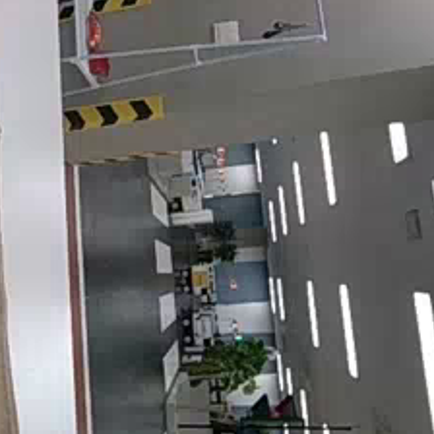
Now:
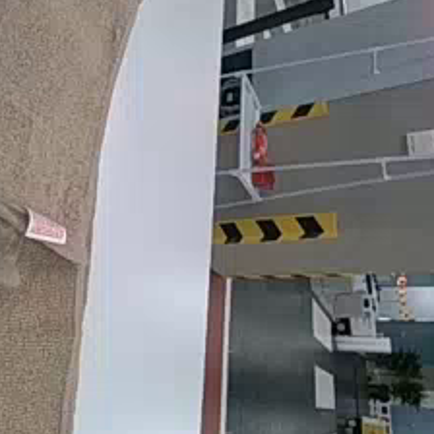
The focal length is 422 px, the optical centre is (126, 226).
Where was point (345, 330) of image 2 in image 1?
[179, 207]
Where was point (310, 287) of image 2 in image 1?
[148, 171]
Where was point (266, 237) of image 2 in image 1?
[105, 121]
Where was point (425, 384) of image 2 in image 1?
[237, 244]
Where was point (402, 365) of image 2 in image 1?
[222, 231]
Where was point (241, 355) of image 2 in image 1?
[91, 235]
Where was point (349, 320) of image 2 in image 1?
[181, 199]
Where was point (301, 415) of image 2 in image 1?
[145, 280]
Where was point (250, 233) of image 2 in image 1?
[91, 119]
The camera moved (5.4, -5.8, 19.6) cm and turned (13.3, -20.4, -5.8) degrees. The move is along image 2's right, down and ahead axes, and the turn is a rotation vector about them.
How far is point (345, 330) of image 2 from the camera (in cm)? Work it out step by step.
Same point in image 1: (179, 207)
Lens distortion: small
With the camera's turn undone = (179, 207) rotated by (-13.3, 20.4, 5.8) degrees = (346, 325)
Disparity in y = 325 − 330 = -5 px, too small to triangulate
Depth ≈ 795.9 cm
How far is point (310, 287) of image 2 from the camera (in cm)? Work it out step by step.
Same point in image 1: (148, 171)
Lens distortion: small
With the camera's turn undone = (148, 171) rotated by (-13.3, 20.4, 5.8) degrees = (310, 281)
Disparity in y = 281 − 287 = -6 px, too small to triangulate
Depth ≈ 606.9 cm
